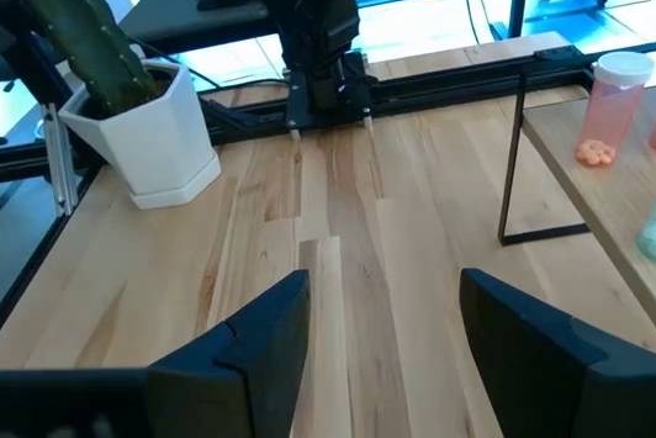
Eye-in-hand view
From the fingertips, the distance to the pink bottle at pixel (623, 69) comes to 185 mm.
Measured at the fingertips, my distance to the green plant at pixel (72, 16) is 421 mm.
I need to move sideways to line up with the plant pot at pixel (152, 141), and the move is 236 mm left.
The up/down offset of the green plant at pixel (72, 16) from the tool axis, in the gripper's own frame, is 100 mm up.
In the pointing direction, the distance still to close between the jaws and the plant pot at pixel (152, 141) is 349 mm.
